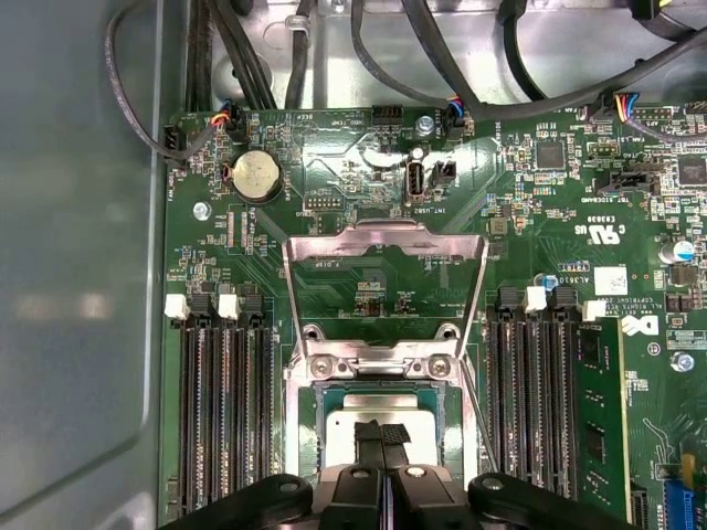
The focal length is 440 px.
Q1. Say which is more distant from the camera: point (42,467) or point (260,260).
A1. It would be point (260,260).

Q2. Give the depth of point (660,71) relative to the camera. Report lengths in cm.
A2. 19.5 cm, roughly.

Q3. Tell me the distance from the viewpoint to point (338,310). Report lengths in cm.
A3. Roughly 18.0 cm.

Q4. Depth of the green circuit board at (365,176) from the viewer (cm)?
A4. Approximately 18.4 cm.

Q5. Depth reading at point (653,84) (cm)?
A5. Roughly 19.5 cm from the viewpoint.

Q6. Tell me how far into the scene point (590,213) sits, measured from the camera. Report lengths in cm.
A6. Somewhere near 17.9 cm.

